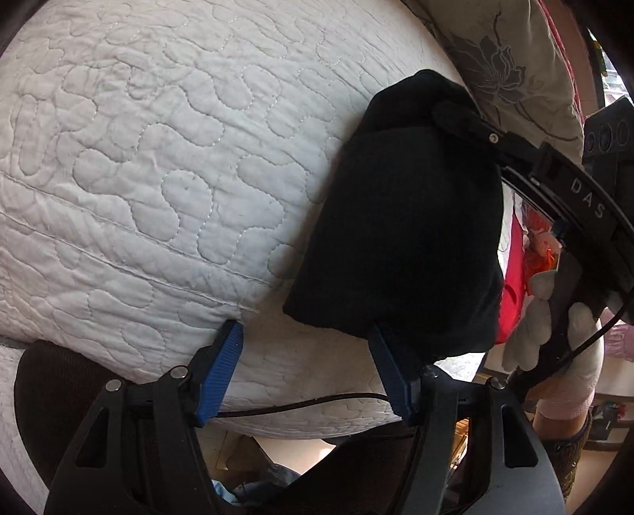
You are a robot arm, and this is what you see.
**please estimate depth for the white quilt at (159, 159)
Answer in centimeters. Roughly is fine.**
Approx. 7 cm

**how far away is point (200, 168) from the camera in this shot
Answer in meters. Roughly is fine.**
Approx. 0.08 m

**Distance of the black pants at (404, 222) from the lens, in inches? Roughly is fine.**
Approx. 4 in

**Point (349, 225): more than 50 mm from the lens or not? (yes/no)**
Yes

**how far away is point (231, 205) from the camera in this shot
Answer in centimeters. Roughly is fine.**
Approx. 9 cm

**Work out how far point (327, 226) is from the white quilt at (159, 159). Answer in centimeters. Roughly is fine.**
Approx. 8 cm

